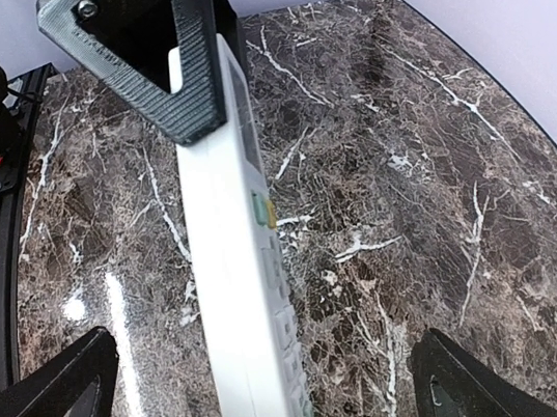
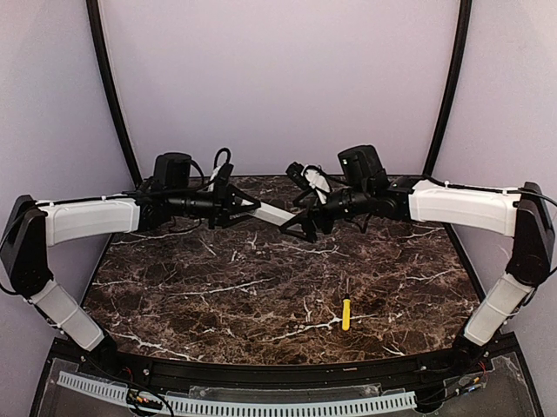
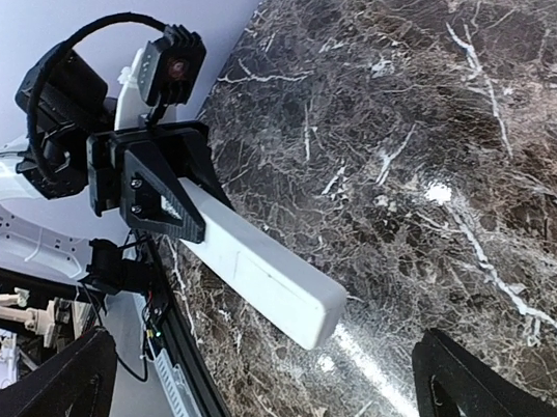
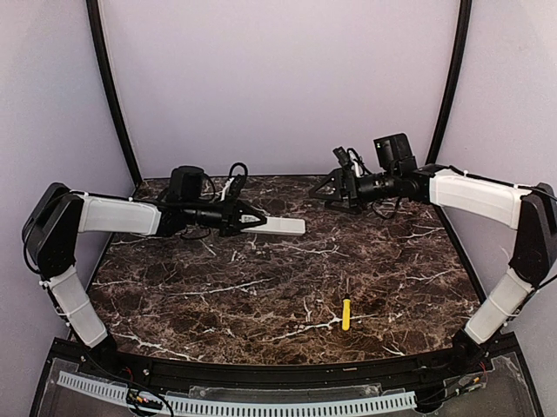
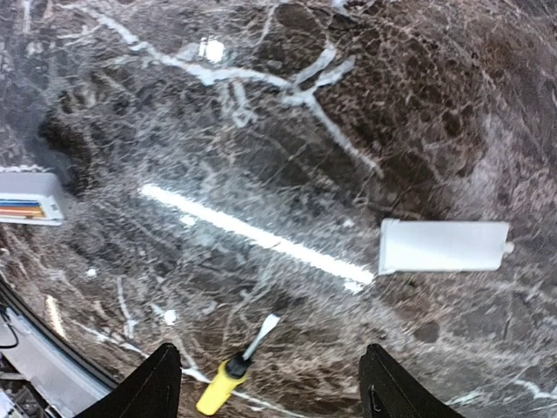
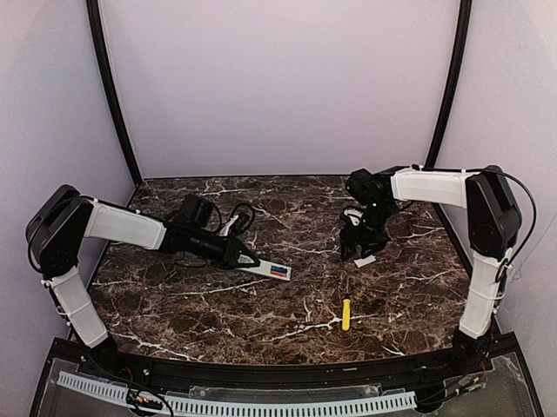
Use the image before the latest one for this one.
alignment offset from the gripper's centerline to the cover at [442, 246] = 3.1 inches to the right, 0.8 inches up
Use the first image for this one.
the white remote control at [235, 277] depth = 3.5 inches
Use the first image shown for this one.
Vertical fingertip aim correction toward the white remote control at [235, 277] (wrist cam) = up
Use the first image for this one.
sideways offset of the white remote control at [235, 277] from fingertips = 0.3 inches to the left
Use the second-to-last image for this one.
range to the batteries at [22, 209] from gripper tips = 7.2 inches
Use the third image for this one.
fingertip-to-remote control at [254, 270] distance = 3.5 inches
